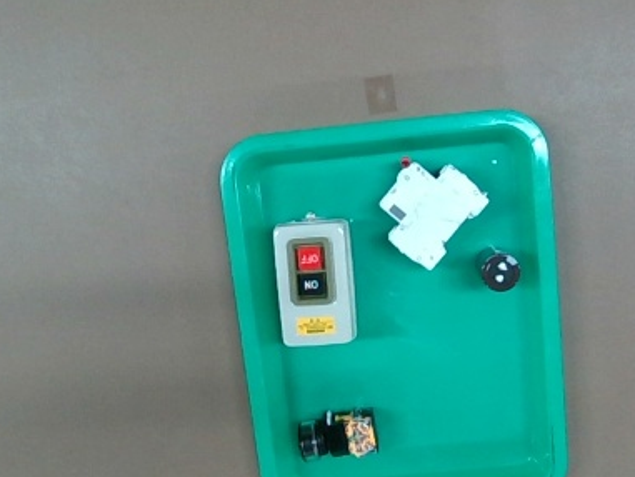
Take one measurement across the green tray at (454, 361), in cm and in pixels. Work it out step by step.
Real span ≈ 26.1 cm
Edge pixels: (242, 333), (557, 301)
Span in pixels = √((557 - 242)² + (333 - 301)²) = 317 px
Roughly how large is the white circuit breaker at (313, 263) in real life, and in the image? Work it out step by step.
Real span ≈ 10.0 cm
Edge pixels: (309, 217), (320, 343)
Span in pixels = √((320 - 309)² + (343 - 217)²) = 126 px
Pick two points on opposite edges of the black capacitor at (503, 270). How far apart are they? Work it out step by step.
Real span ≈ 3.2 cm
Edge pixels: (479, 270), (520, 270)
Span in pixels = 520 - 479 = 41 px
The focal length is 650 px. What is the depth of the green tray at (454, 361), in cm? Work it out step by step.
Distance = focal length · real span / span in pixels = 650 · 26.1 / 317 = 53.5 cm
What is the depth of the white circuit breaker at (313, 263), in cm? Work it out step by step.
Distance = focal length · real span / span in pixels = 650 · 10.0 / 126 = 51.6 cm
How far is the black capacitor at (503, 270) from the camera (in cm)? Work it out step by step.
Distance = focal length · real span / span in pixels = 650 · 3.2 / 41 = 50.7 cm
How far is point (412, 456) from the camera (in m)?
0.581
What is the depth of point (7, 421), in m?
0.590
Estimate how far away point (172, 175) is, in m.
0.549
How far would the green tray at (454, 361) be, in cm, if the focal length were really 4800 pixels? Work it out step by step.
Distance = focal length · real span / span in pixels = 4800 · 26.1 / 317 = 395.2 cm
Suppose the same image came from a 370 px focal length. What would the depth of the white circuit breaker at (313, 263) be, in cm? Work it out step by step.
Distance = focal length · real span / span in pixels = 370 · 10.0 / 126 = 29.4 cm
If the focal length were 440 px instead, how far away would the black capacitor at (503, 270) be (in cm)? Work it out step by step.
Distance = focal length · real span / span in pixels = 440 · 3.2 / 41 = 34.3 cm
